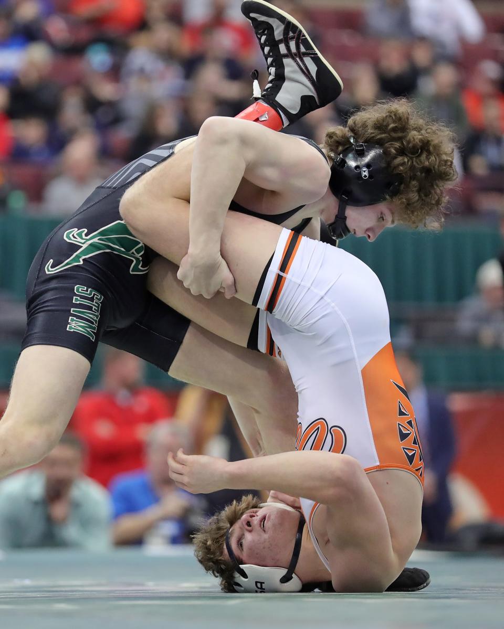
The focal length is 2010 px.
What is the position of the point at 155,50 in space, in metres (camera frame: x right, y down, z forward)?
(-0.88, -2.39, 18.16)

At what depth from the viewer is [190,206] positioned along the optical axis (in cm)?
538

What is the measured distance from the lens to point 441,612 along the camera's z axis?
4070 mm

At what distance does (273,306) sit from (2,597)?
1.08 m

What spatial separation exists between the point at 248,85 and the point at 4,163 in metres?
3.23

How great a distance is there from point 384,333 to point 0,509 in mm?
5296

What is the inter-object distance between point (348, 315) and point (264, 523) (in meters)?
0.75

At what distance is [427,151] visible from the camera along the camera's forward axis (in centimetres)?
586

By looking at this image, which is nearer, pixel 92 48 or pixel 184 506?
pixel 184 506

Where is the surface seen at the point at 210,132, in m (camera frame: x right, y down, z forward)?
(-0.11, -0.47, 5.19)

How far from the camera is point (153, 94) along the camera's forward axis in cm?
1714

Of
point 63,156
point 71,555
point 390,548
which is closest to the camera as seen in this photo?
point 390,548

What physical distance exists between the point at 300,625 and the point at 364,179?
92.2 inches

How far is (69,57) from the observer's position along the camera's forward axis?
18328 millimetres

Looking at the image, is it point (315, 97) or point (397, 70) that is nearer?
point (315, 97)

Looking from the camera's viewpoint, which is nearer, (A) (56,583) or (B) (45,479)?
(A) (56,583)

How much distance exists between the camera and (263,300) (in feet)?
18.2

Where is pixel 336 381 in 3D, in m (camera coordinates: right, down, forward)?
(0.23, 0.18, 5.39)

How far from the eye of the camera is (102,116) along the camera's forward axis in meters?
16.8

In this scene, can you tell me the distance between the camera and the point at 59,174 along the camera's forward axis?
14.9 m

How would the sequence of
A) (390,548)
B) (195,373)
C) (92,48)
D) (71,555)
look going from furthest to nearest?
(92,48) → (71,555) → (195,373) → (390,548)

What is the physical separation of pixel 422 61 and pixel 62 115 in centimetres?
480

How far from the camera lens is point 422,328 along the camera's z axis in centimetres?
1374
